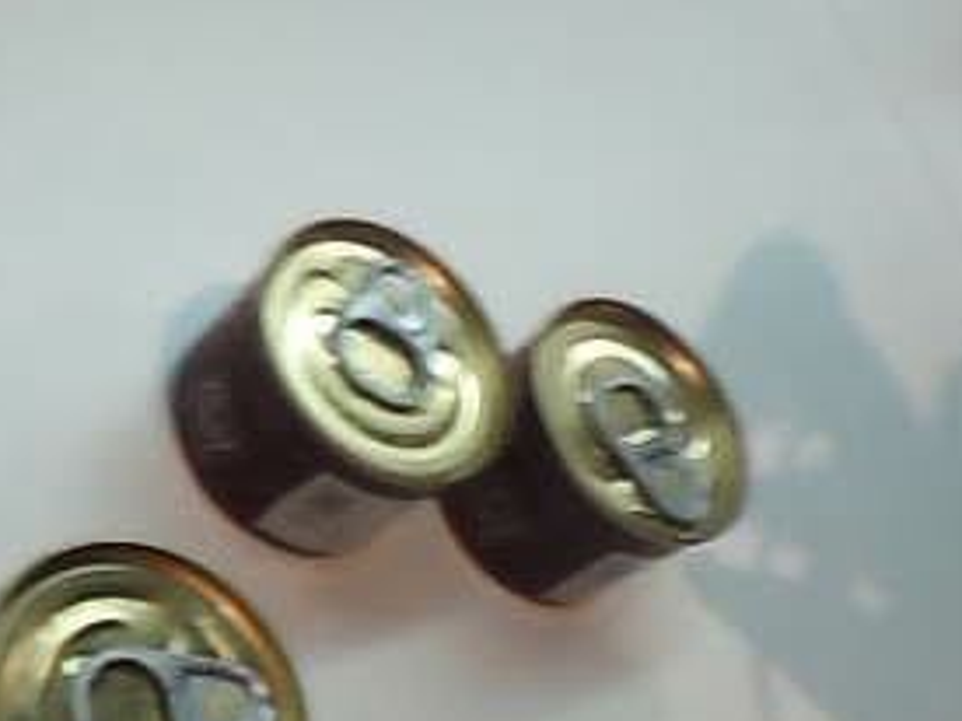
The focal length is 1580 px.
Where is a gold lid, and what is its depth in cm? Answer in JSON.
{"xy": [386, 362], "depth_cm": 28.2}
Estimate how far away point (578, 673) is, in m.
0.327
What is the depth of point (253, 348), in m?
0.271
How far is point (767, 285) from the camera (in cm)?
42.6
